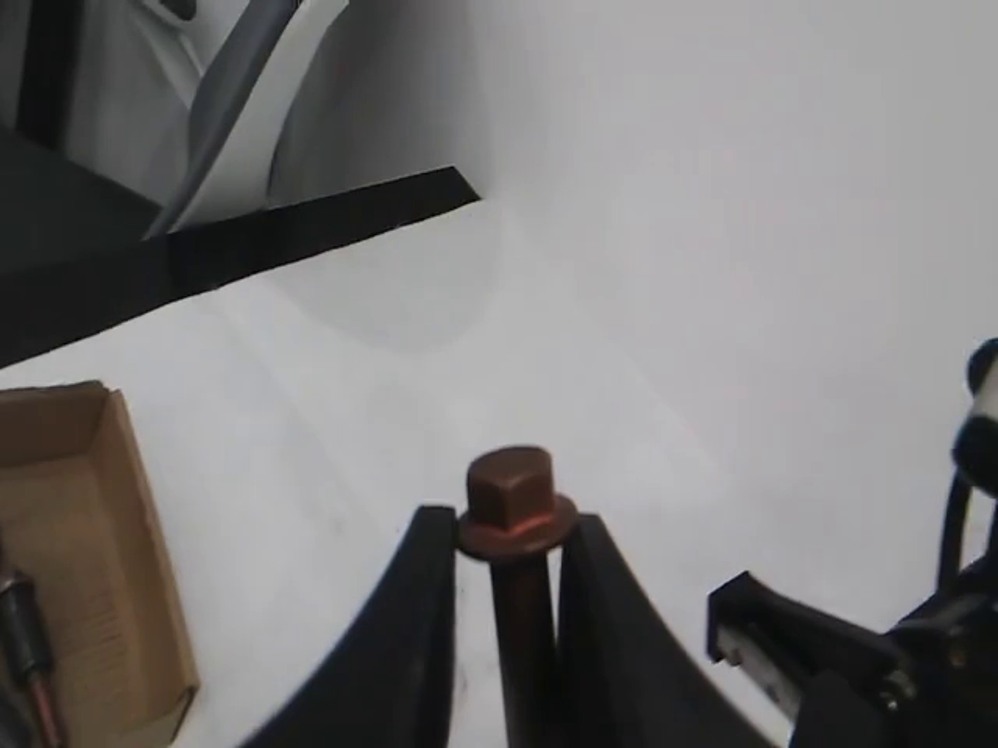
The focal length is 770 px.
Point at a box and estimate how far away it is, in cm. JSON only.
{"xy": [86, 468], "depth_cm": 36.1}
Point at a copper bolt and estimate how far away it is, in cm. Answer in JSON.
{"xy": [510, 496], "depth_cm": 10.8}
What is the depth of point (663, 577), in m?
0.482
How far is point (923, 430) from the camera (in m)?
0.485
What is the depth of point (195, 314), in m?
0.454
